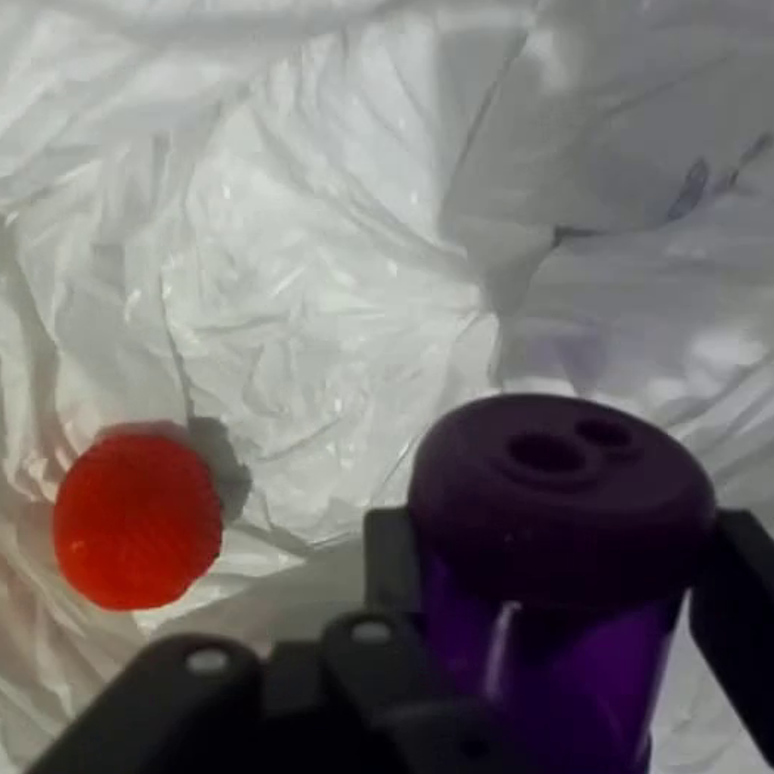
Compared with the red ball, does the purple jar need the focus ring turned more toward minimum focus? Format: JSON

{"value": "yes"}

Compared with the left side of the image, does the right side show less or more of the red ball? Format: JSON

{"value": "less"}

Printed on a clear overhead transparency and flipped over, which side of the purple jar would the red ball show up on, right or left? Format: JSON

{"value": "right"}

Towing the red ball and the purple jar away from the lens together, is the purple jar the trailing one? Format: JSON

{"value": "yes"}

